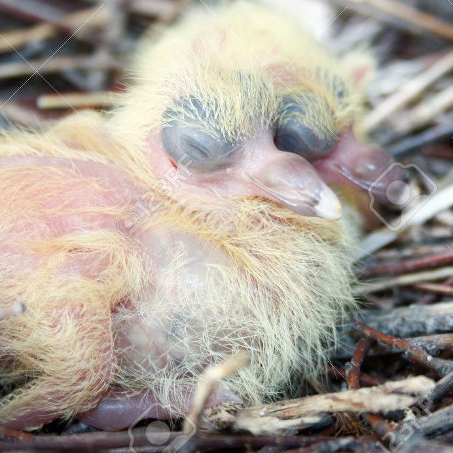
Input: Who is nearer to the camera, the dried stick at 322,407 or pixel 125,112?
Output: The nearer one is the dried stick at 322,407.
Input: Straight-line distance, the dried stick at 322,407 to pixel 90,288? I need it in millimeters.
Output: The distance is about 44 mm.
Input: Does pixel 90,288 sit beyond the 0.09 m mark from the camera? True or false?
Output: True
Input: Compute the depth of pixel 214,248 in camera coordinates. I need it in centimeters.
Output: Approximately 18.4 cm.
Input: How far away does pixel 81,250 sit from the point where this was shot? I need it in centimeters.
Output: Depth: 17.6 cm.
